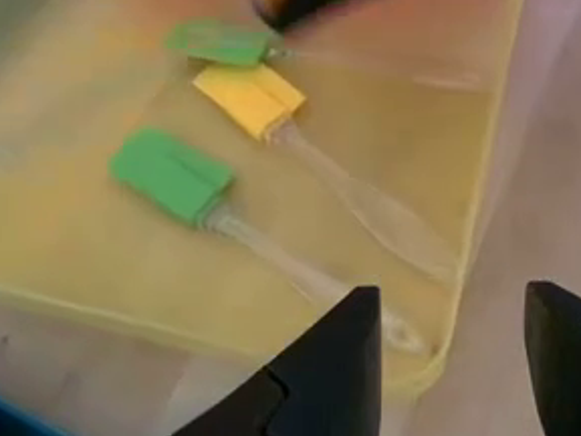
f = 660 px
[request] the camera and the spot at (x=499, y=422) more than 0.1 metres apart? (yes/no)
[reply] yes
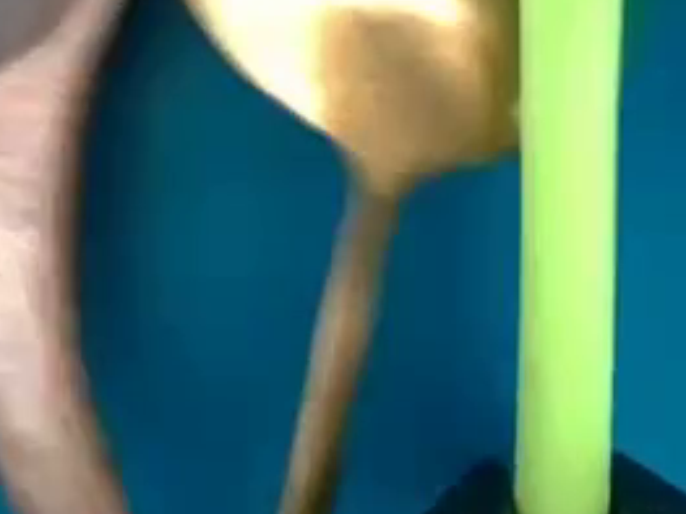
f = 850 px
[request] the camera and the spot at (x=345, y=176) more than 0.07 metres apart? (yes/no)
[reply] yes
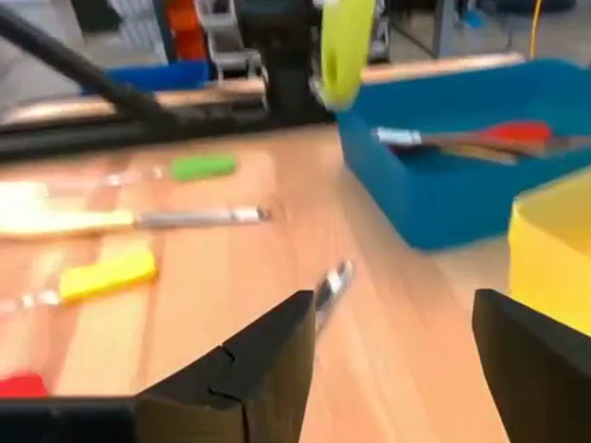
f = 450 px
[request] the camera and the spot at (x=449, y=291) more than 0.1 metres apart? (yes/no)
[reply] yes
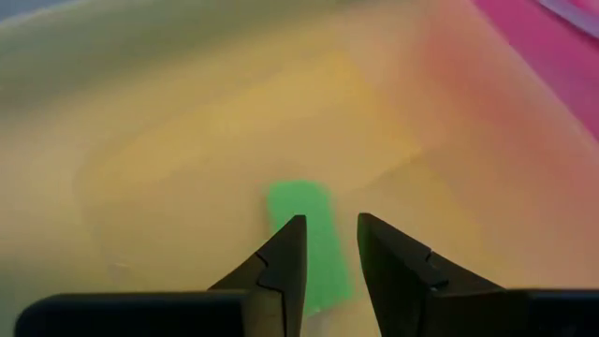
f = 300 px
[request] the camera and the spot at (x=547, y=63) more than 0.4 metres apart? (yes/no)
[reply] no
